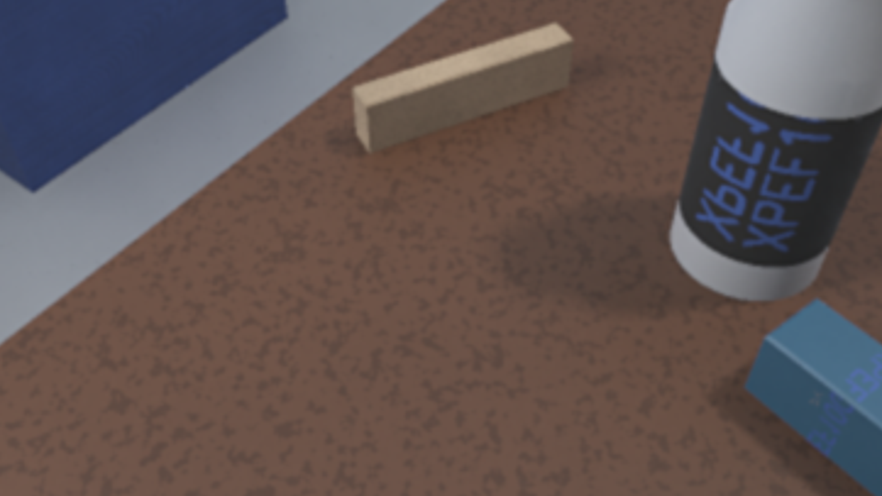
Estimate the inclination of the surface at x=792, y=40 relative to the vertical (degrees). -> 22
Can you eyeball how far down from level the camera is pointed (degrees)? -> 48
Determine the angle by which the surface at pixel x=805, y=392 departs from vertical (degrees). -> 0
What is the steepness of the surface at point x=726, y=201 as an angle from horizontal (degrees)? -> 90
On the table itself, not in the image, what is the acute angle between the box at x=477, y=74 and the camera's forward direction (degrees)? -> 63
